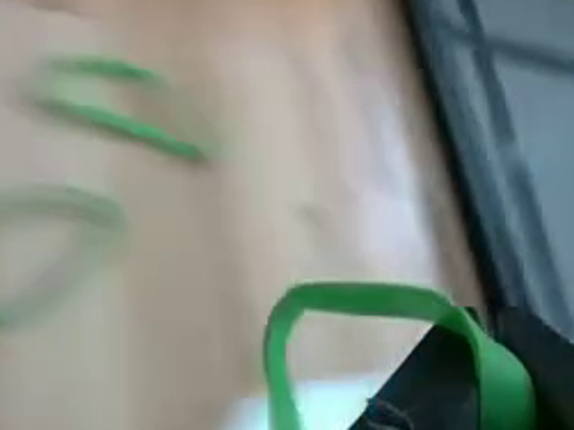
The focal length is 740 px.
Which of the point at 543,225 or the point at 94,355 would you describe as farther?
the point at 543,225

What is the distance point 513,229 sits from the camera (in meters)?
0.39

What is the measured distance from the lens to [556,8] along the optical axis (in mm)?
2242

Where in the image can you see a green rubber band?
[385,383]

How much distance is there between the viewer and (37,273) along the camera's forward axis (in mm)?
278

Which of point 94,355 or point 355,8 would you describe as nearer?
point 94,355

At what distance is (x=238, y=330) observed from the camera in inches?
12.01

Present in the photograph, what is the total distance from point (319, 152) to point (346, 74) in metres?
0.06

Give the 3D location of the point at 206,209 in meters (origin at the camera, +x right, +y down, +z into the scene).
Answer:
(-0.031, -0.002, 0.321)

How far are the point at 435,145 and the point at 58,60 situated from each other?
0.639ft

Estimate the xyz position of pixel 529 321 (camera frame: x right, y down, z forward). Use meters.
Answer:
(0.032, 0.014, 0.095)

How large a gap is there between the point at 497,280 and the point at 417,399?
1.025 ft

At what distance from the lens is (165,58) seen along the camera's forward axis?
1.127ft

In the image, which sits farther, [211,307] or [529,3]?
[529,3]

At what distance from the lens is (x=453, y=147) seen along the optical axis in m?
0.40

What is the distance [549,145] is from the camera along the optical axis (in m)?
1.93

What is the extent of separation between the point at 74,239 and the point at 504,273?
0.673 feet

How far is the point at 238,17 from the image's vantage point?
374mm
